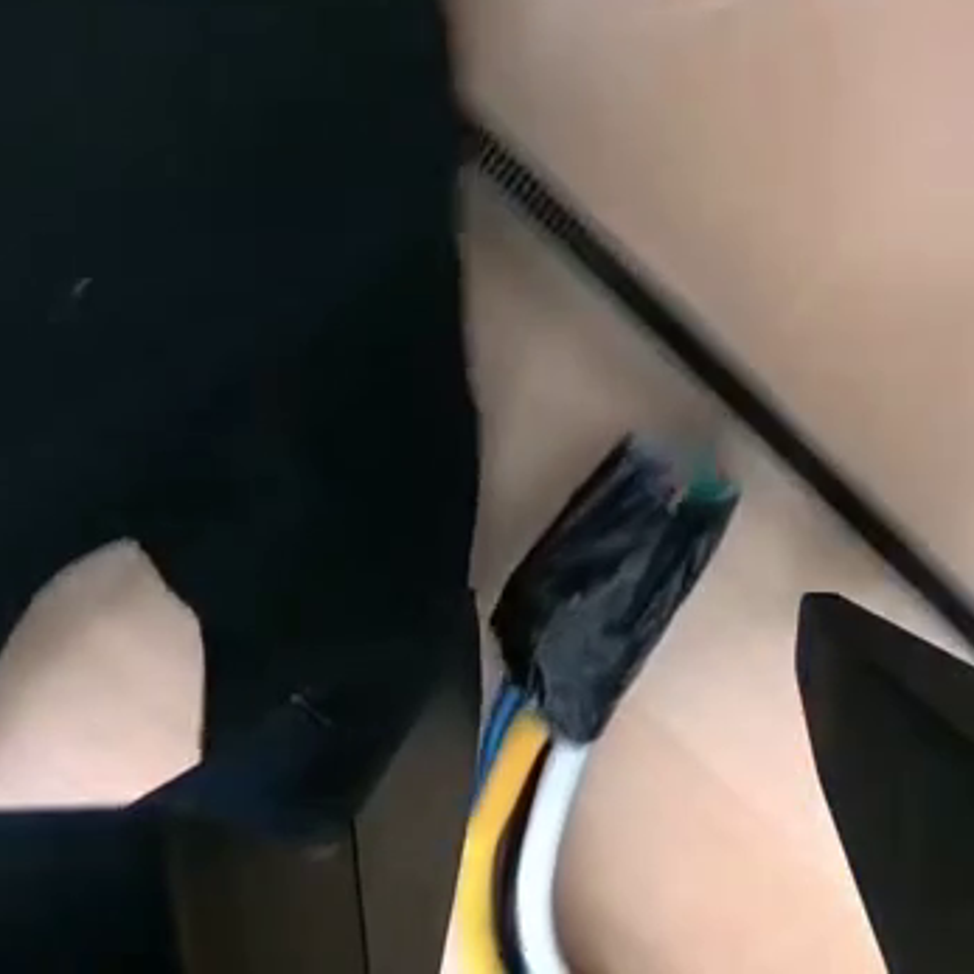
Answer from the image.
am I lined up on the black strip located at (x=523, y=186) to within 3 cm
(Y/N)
N
